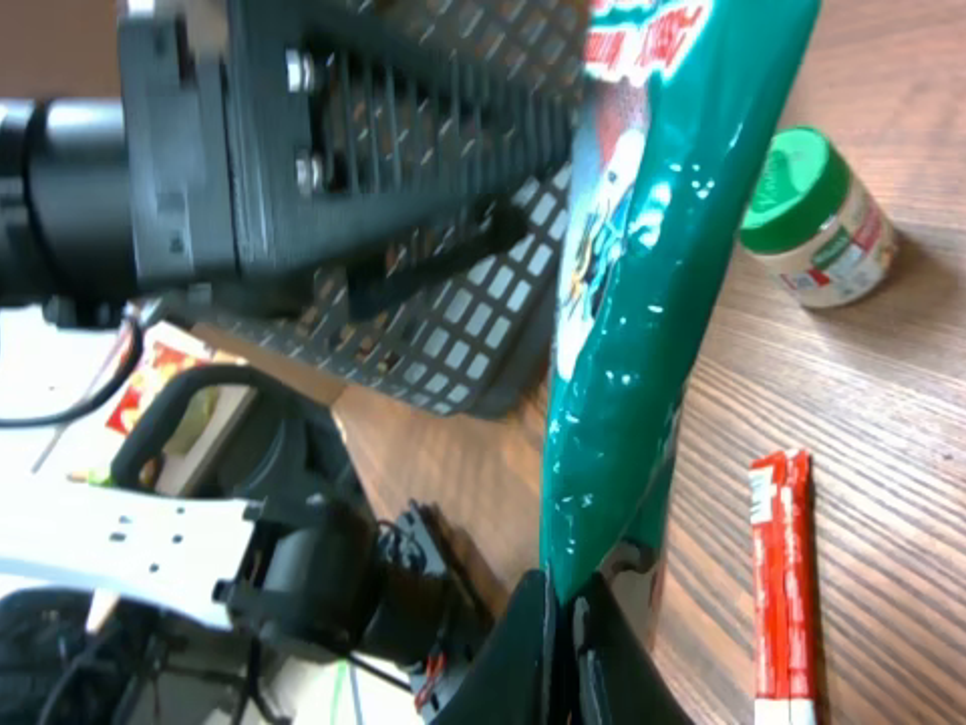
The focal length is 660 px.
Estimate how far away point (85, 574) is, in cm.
34.6
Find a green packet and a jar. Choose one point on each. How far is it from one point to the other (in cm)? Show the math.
Green packet: at (689, 59), depth ≈ 6.4 cm
Jar: at (816, 224), depth ≈ 32.3 cm
Offset in the image plane ≈ 11.8 cm
Depth offset = 32.3 - 6.4 = 25.9 cm
Straight-line distance = √(offset in the image plane² + depth offset²) = √(11.8² + 25.9²) = 28.5 cm
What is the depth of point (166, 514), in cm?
37.1
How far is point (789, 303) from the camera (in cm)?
40.0
